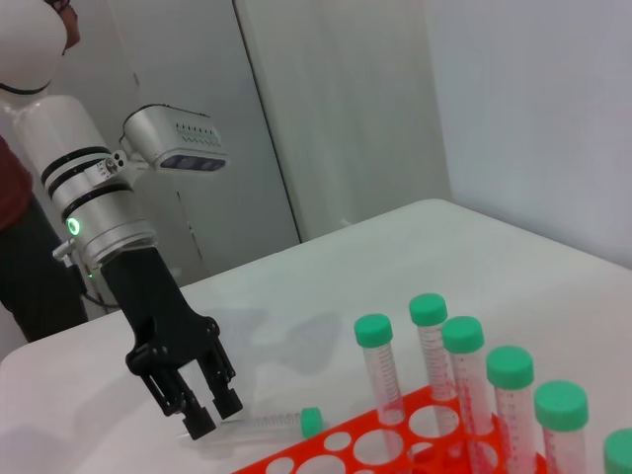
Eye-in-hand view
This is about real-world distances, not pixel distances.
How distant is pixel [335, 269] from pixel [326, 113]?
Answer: about 82 cm
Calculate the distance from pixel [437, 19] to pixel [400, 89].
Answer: about 42 cm
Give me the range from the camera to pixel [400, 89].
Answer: about 112 cm
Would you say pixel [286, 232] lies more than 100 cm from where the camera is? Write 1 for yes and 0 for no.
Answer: 1
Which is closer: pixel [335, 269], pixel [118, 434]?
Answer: pixel [118, 434]
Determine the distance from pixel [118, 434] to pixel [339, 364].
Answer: about 19 cm
